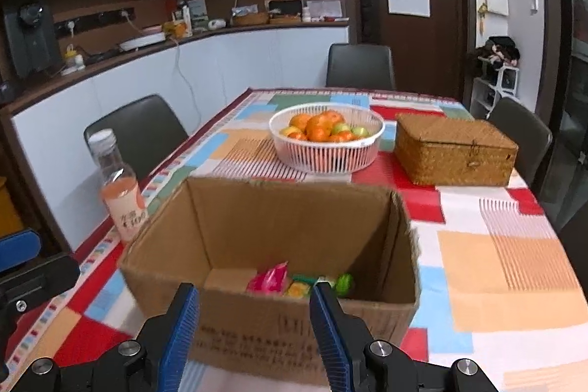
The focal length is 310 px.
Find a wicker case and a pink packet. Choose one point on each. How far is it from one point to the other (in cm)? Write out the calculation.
Wicker case: pixel (456, 157), depth ≈ 48.3 cm
Pink packet: pixel (270, 278), depth ≈ 34.6 cm
Gap in the image plane ≈ 40.5 cm
Depth gap = 48.3 - 34.6 = 13.7 cm
Straight-line distance = √(gap in the image plane² + depth gap²) = √(40.5² + 13.7²) = 42.8 cm
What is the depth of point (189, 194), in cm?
35.0
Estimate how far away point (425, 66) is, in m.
1.957
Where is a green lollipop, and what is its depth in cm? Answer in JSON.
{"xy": [344, 282], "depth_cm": 33.3}
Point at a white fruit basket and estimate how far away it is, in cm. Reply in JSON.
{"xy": [327, 144], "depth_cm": 54.1}
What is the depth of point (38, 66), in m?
1.028
